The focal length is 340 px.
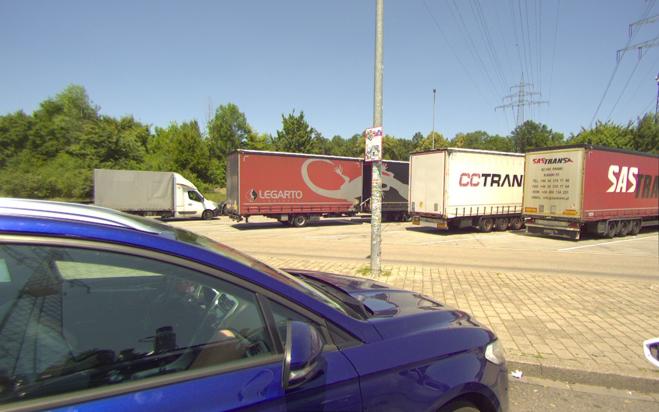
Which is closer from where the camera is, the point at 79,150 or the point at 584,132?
the point at 79,150

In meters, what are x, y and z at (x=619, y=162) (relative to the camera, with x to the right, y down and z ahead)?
(13.60, -2.07, 16.00)

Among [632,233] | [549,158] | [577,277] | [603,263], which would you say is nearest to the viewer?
[577,277]

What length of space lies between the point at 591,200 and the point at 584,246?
337cm

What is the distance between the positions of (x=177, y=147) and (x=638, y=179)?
3804 centimetres

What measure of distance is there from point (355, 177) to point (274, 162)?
530cm

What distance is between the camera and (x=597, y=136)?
37.2 meters

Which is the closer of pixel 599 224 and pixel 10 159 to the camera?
pixel 599 224

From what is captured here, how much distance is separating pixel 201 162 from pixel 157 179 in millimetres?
16116

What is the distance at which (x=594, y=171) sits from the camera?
1482cm

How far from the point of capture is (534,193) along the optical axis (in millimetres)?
15868

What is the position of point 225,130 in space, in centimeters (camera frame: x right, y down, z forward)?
(-1288, -901, 4075)

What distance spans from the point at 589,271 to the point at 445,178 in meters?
8.58

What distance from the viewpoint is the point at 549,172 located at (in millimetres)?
15246

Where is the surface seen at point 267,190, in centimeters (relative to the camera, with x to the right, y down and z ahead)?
(-344, -91, 1810)

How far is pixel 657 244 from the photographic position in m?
13.2

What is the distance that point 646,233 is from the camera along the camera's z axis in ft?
54.5

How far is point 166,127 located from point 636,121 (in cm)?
5429

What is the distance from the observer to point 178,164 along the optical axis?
36819 mm

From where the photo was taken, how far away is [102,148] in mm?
35705

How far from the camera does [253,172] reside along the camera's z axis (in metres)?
17.6

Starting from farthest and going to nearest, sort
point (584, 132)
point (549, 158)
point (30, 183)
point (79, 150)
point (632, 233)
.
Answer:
point (584, 132) > point (79, 150) > point (30, 183) > point (632, 233) > point (549, 158)

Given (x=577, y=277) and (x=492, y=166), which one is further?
(x=492, y=166)
